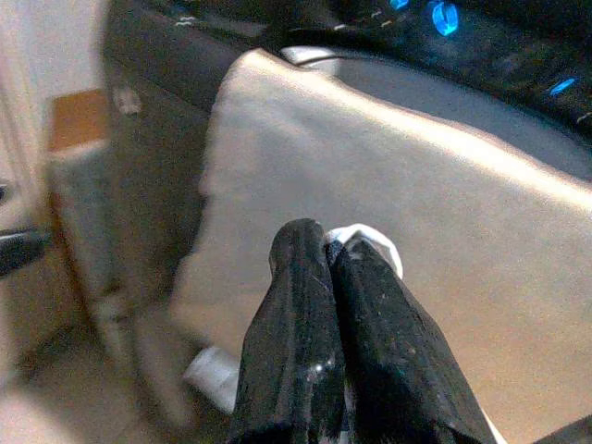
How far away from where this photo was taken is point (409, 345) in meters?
0.060

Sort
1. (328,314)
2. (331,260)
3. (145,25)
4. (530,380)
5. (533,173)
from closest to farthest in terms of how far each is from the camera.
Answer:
(328,314)
(331,260)
(533,173)
(530,380)
(145,25)

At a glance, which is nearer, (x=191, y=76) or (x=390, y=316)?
(x=390, y=316)

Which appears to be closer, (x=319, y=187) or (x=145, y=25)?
(x=319, y=187)

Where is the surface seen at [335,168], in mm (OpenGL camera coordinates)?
(26, 33, -251)

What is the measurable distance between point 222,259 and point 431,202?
0.199 m

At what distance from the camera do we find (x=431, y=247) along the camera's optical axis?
0.241 meters

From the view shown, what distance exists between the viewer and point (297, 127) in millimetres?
254

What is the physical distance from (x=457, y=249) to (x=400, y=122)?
3.42 inches

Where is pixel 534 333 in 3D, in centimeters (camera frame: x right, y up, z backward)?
(15.1, -7.3, -23.7)

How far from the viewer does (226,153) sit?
291 millimetres

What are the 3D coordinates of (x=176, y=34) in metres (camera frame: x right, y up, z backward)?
(-0.098, 0.150, -0.303)

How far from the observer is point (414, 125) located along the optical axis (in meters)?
0.223

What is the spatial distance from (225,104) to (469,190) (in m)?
0.177

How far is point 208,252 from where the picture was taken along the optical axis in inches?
13.97

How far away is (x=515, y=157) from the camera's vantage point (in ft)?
0.690

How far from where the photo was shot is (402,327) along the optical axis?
63 millimetres

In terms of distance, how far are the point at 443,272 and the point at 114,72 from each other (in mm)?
346

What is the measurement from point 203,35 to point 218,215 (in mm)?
145

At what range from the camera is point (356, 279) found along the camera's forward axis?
7.3 centimetres

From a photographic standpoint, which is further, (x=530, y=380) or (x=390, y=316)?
(x=530, y=380)

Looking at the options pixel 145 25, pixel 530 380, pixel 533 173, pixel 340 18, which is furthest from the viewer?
pixel 340 18

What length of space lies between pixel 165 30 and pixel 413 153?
22.9cm
